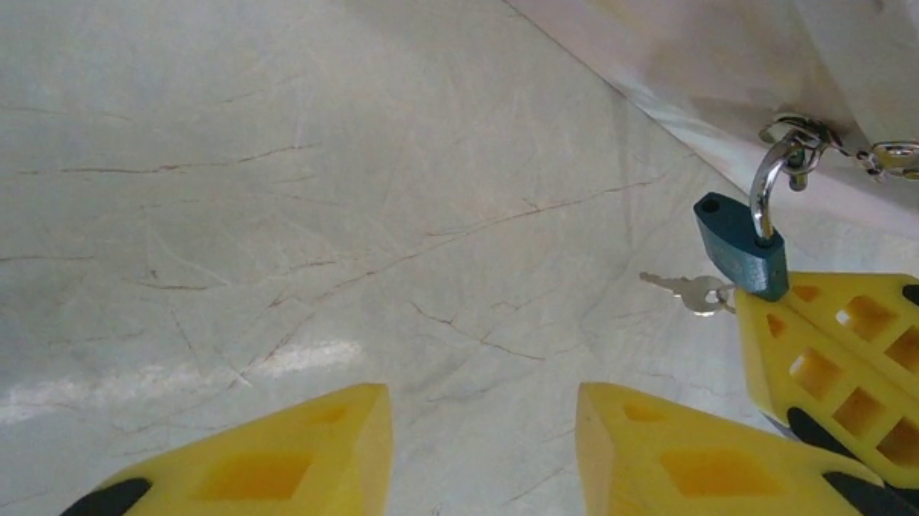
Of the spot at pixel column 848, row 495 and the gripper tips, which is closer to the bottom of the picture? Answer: The spot at pixel column 848, row 495.
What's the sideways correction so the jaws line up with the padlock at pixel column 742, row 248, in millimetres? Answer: Right by 65 mm.
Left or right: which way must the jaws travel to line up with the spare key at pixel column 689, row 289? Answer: Right.
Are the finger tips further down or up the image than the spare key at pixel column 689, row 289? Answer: Down.
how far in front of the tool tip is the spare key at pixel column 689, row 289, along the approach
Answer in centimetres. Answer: 12.1 cm.
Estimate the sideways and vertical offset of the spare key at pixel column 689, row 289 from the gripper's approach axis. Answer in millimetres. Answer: Right by 81 mm, then down by 64 mm.
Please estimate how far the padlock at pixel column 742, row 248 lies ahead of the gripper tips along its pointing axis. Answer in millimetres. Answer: 58 mm.
